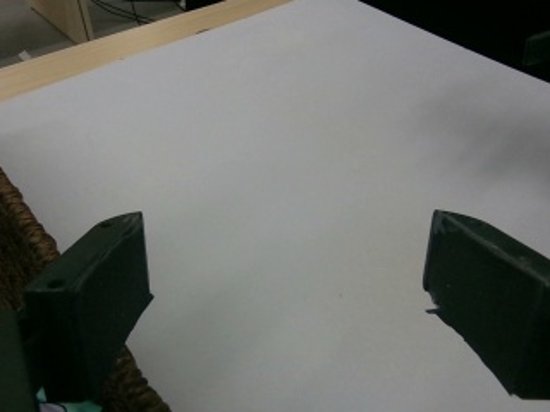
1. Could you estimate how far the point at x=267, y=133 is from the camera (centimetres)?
37.6 cm.
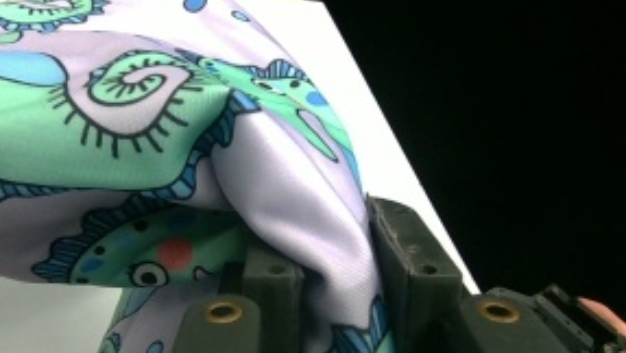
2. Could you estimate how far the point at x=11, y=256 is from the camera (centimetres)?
8.5 cm.
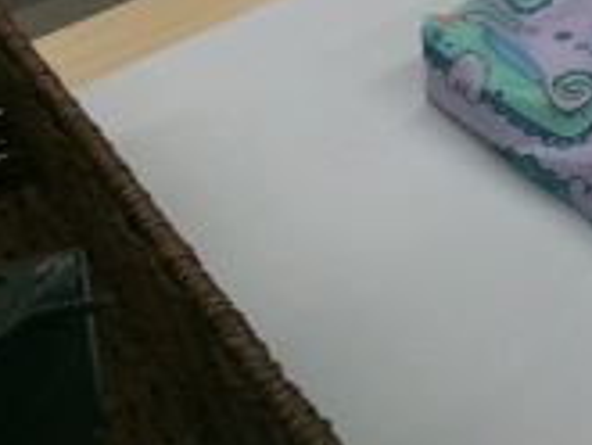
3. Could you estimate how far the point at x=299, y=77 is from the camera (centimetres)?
42.0 cm.
